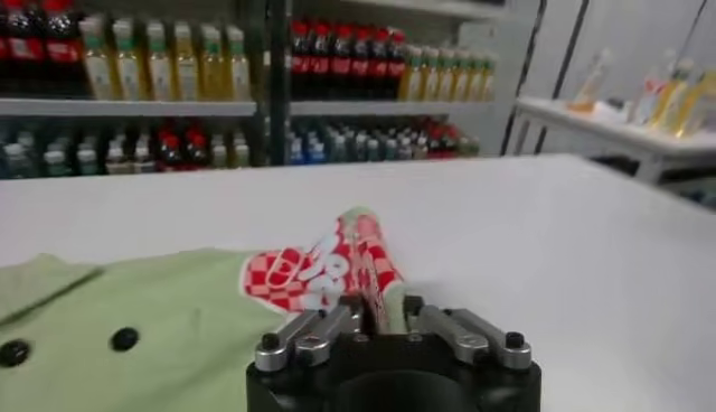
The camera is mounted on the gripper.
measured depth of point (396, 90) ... 1.38 m
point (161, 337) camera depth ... 0.26 m
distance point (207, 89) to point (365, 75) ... 0.52 m
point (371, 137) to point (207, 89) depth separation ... 0.40 m
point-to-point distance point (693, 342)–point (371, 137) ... 1.28 m
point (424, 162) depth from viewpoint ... 0.62 m
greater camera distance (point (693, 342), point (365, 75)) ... point (365, 75)
